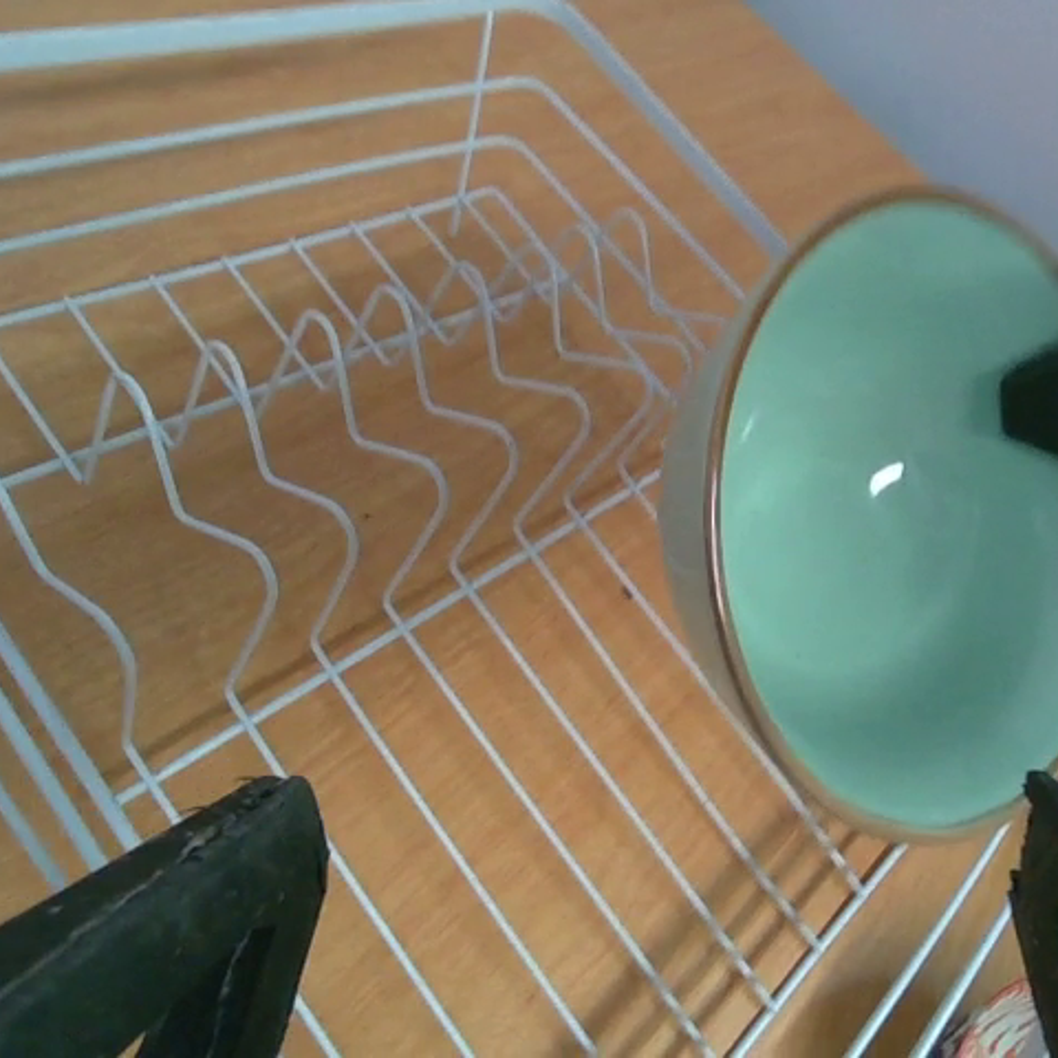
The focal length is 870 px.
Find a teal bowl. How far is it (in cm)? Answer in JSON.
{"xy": [900, 583], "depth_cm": 20.8}
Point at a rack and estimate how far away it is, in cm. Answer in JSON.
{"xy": [314, 402], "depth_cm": 36.1}
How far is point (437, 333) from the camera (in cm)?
40.0
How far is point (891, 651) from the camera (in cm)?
20.1
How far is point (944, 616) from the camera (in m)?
0.204
